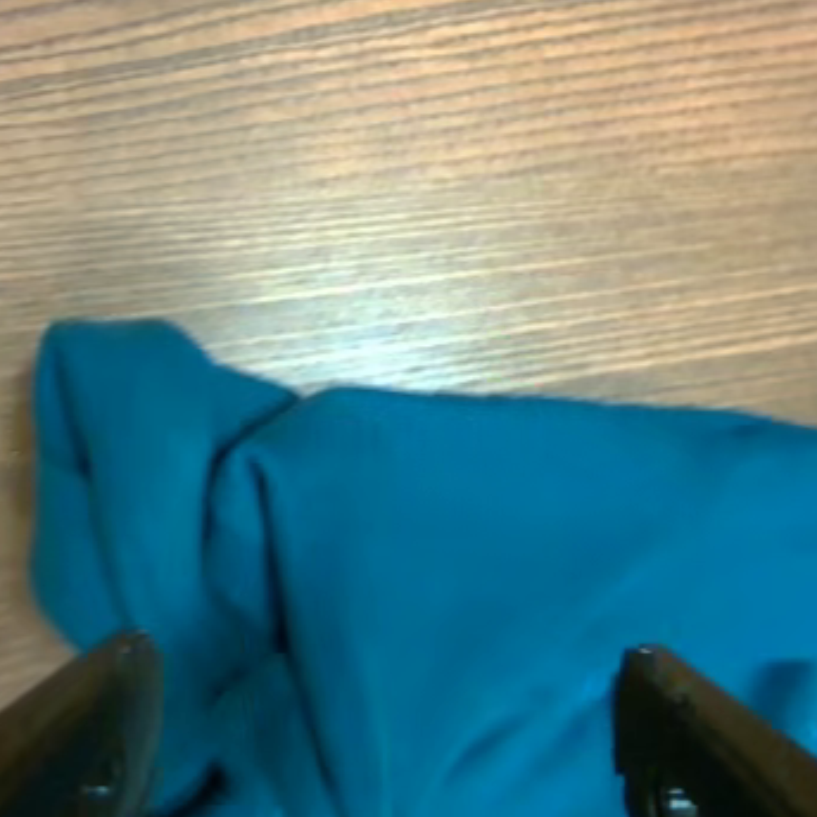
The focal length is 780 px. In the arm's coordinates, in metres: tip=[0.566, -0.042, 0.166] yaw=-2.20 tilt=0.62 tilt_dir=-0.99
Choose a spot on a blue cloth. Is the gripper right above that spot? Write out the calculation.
Blue cloth: at (395, 561)
Going straight down, the gripper lands at: (270, 560)
Gap right in the image: about 0.041 m
Gap up in the image: about -0.001 m
Image right, in the arm's axes = (cos(yaw), sin(yaw)) = (cos(-2.20), sin(-2.20)) = (-0.589, -0.808)
Image up, in the arm's axes = (-sin(yaw), cos(yaw)) = (0.808, -0.589)
Move = gap right * image right + gap up * image up = 0.041 * (-0.589, -0.808) + (-0.001) * (0.808, -0.589) = (-0.025, -0.033) m
Goal = tip + move = (0.566, -0.042) + (-0.025, -0.033) = (0.541, -0.075) m
Distance to move = sqrt((-0.025)^2 + (-0.033)^2) = 0.041 m
Lined up (within 0.02 m)? 0.041 >= 0.02, so no
